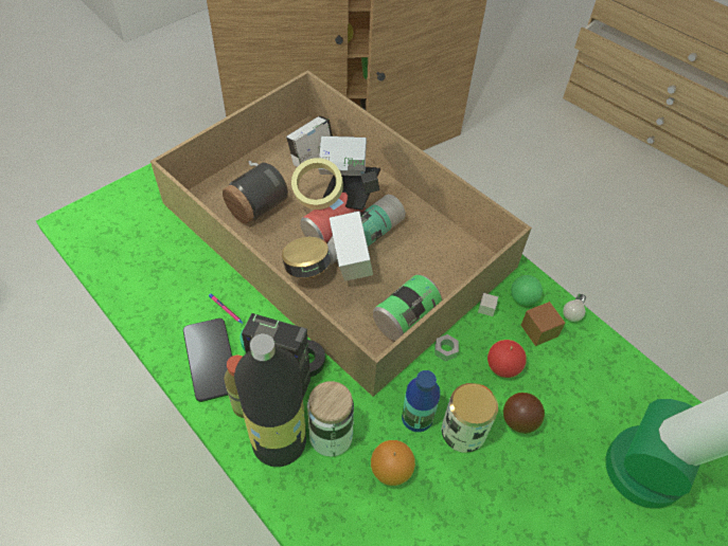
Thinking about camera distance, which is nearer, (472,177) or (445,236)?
(445,236)

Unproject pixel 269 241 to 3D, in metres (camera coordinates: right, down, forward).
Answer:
(-0.185, -0.061, 1.348)

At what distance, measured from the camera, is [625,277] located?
2.317 metres

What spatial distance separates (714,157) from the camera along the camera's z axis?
2.547 metres

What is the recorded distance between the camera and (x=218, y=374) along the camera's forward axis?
1.167 meters

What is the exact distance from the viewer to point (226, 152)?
1.437 meters

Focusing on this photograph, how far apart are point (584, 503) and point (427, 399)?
0.987ft

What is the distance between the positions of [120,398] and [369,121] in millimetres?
1148

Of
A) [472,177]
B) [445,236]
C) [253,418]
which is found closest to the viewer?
[253,418]

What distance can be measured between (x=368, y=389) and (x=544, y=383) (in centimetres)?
30.7

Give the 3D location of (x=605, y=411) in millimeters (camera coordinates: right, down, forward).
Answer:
(411, 235, 1159)

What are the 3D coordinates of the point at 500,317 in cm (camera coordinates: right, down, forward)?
(25.2, 8.3, 126.4)

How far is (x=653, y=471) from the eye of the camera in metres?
0.992

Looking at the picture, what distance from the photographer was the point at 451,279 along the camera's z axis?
1308 millimetres

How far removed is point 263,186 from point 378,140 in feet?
0.874

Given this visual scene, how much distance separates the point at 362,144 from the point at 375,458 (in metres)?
0.613

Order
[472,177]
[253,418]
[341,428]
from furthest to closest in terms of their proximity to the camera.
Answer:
[472,177] → [341,428] → [253,418]

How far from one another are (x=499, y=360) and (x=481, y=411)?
0.144m

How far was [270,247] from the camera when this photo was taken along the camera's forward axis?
1340 mm

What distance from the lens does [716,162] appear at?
8.344 feet

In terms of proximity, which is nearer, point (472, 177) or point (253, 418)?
point (253, 418)

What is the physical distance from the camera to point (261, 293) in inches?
50.25
